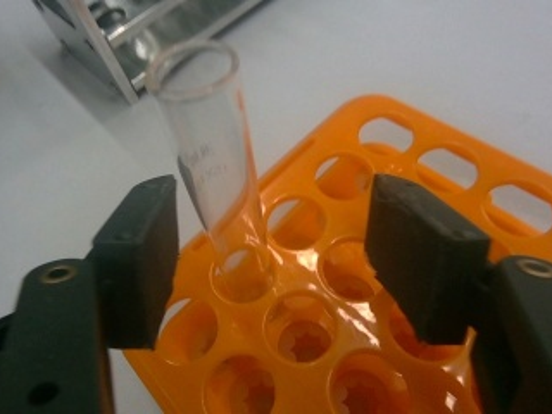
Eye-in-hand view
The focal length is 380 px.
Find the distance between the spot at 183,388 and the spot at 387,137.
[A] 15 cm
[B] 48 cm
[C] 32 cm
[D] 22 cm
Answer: [A] 15 cm
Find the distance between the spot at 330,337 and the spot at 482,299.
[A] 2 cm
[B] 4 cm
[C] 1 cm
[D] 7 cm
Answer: [B] 4 cm
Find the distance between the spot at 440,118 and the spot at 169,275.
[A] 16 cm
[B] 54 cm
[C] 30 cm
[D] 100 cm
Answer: [A] 16 cm
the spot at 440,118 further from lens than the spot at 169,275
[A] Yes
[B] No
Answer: [A] Yes
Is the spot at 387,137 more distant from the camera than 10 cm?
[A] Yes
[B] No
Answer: [A] Yes
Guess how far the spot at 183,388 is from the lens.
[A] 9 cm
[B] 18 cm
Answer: [A] 9 cm
